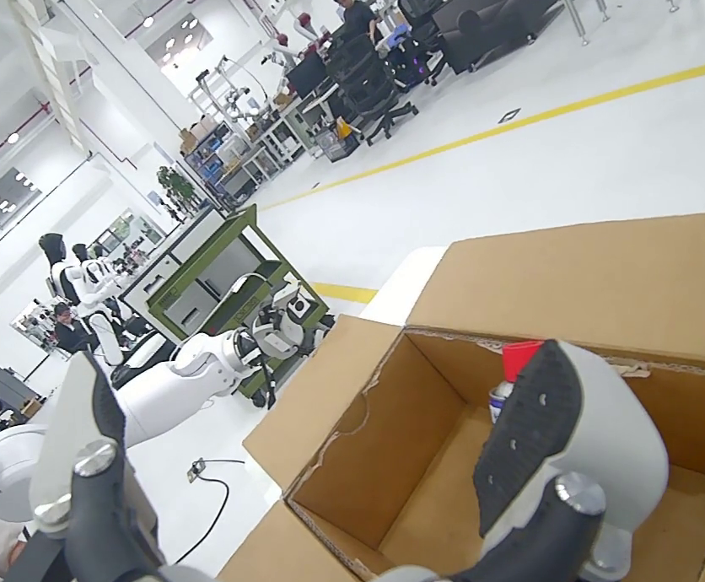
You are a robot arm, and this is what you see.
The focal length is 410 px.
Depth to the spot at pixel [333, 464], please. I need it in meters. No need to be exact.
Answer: ~0.41 meters
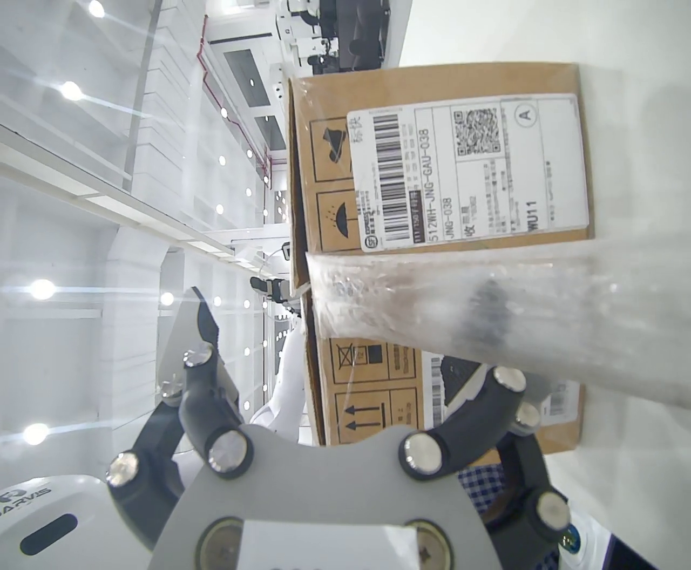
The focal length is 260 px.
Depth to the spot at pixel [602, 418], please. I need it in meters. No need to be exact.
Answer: ~0.13 meters
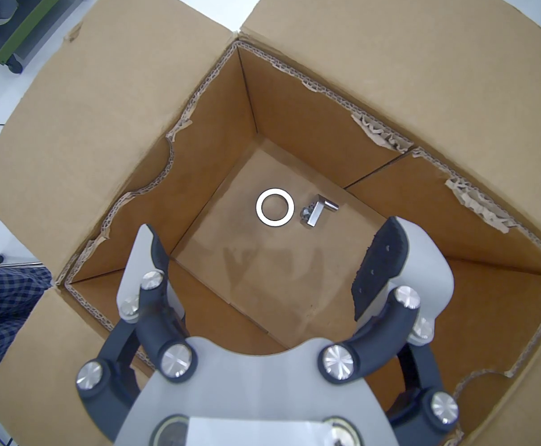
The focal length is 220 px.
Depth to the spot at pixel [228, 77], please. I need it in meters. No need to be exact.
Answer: ~0.17 meters
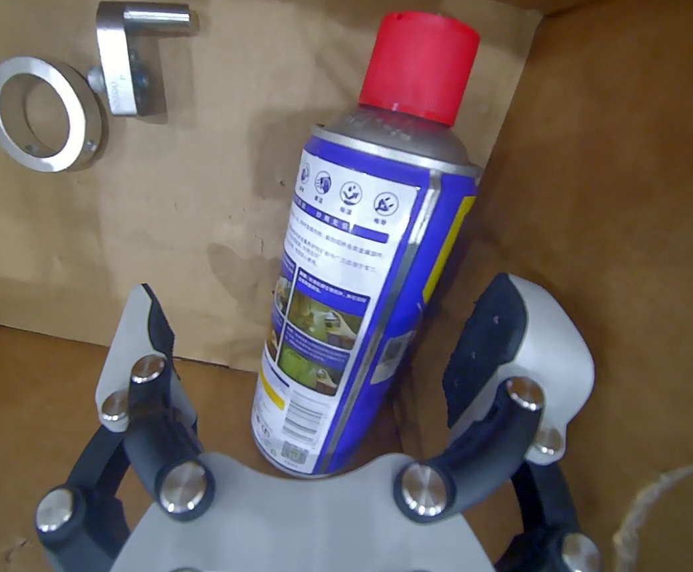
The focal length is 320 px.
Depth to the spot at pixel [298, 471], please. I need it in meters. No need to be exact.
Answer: ~0.16 meters
